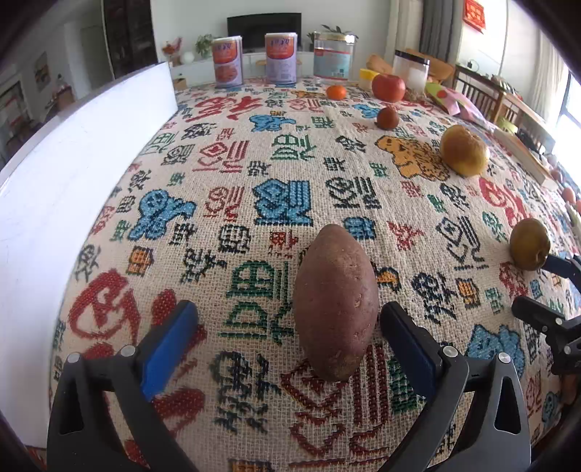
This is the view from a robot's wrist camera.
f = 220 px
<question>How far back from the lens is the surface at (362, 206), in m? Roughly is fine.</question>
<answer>approximately 0.16 m</answer>
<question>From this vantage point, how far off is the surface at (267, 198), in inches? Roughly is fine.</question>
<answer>approximately 7 in</answer>
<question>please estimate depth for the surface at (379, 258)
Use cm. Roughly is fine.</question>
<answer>approximately 13 cm</answer>
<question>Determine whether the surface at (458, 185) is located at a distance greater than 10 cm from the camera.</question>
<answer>yes</answer>
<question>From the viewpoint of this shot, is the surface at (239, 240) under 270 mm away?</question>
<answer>yes</answer>
